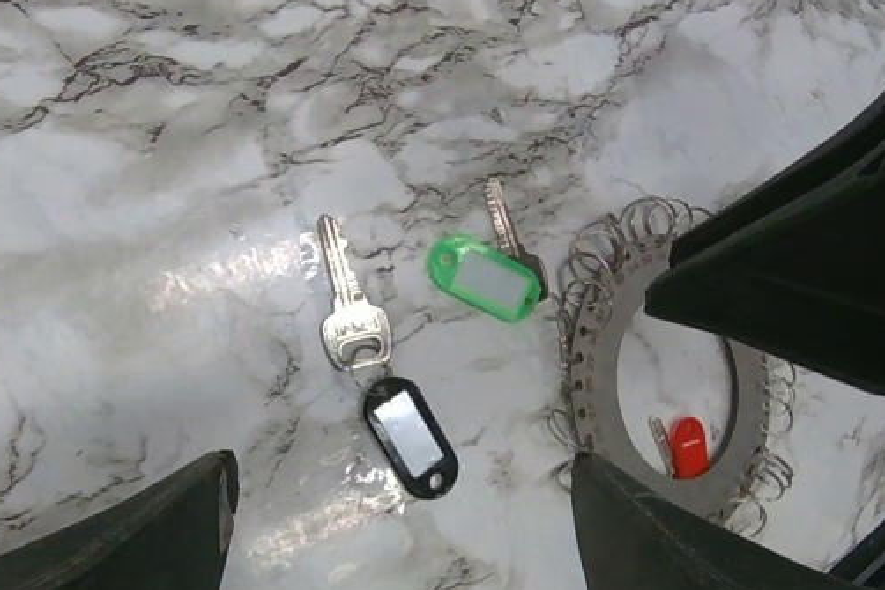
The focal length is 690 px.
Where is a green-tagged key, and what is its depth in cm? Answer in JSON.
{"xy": [471, 270], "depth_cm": 26.1}
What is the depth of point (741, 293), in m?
0.214
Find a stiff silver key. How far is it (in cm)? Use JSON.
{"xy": [358, 331], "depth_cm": 23.8}
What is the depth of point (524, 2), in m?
0.286
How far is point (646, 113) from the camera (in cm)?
32.2
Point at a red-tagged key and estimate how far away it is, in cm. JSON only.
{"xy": [686, 441], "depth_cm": 31.9}
